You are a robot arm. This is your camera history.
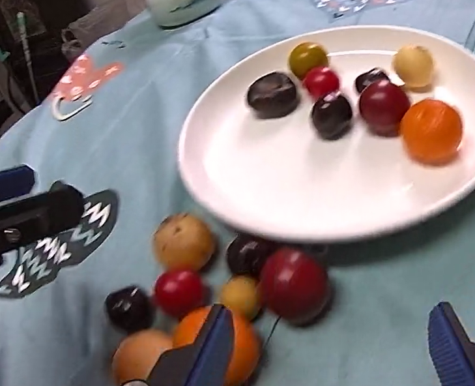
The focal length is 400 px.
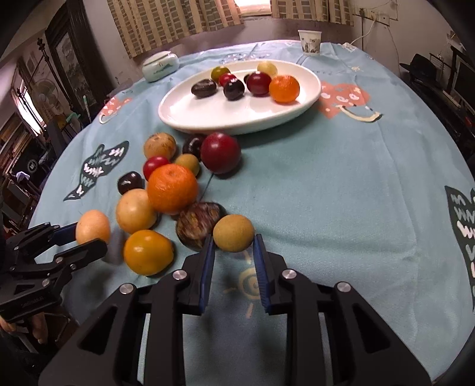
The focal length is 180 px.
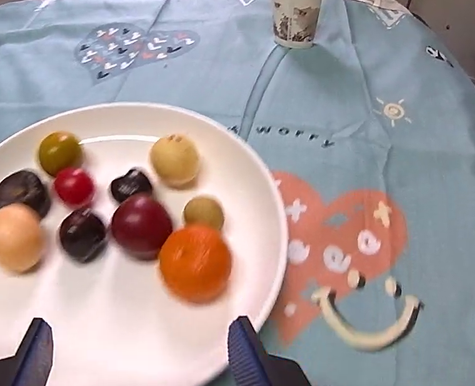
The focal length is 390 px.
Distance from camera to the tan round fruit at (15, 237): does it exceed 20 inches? No.
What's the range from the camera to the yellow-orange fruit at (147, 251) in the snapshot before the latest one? 4.8 inches.
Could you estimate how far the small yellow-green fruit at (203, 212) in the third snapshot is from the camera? Its depth is about 9.8 inches.
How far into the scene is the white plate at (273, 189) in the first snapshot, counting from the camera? Around 11.5 inches.
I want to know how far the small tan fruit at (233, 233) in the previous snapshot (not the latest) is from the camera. It's about 4.3 inches away.
